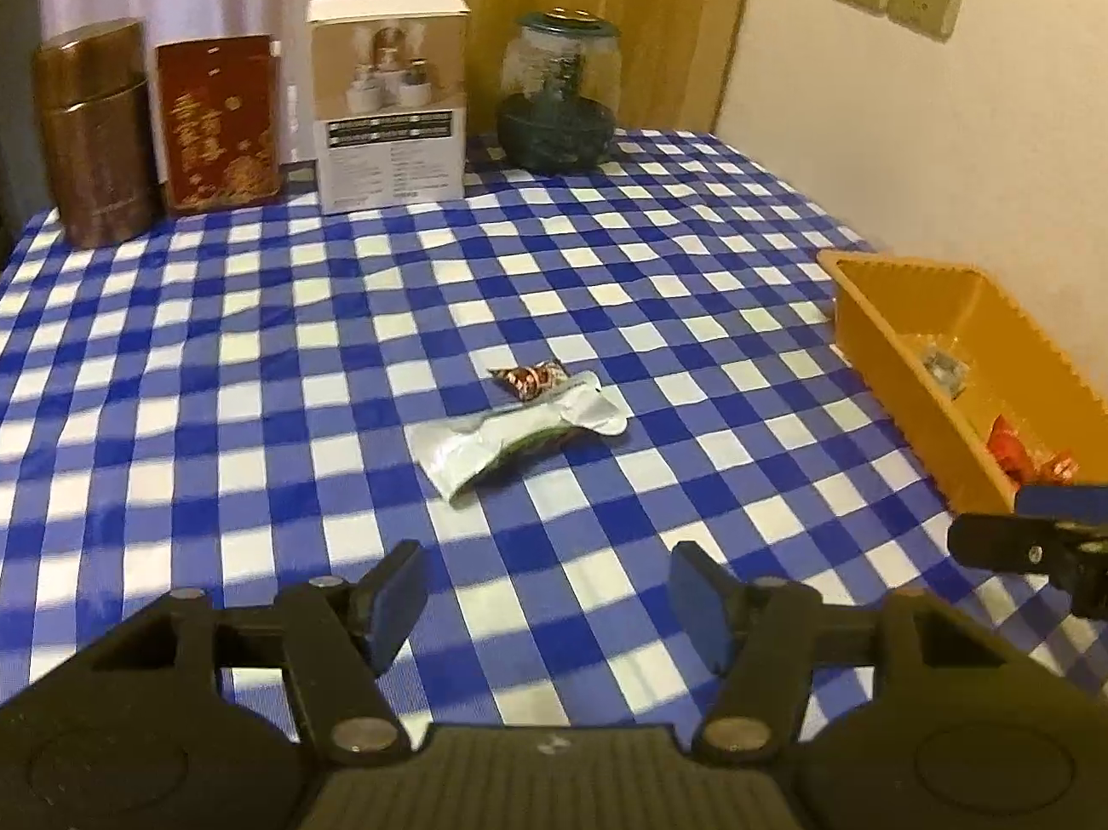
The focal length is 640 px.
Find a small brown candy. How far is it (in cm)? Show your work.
Pixel: (528, 377)
Edges: (501, 387), (570, 377)
Size in the image = sqrt((570 - 501)**2 + (387 - 377)**2) = 70 px
Actual size ~ 4.2 cm
Distance from the camera = focal length * actual size / size in the image = 640 * 4.2 / 70 = 38.4 cm
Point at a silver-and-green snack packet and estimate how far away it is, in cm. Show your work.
Pixel: (518, 439)
Edges: (421, 468), (608, 395)
Size in the image = sqrt((608 - 421)**2 + (468 - 395)**2) = 201 px
Actual size ~ 11.2 cm
Distance from the camera = focal length * actual size / size in the image = 640 * 11.2 / 201 = 35.7 cm
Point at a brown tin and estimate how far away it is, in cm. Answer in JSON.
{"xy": [96, 133], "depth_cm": 40.1}
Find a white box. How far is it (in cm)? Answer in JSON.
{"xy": [390, 103], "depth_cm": 48.7}
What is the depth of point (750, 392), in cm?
41.8
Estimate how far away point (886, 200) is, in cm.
59.2
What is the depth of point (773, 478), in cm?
36.2
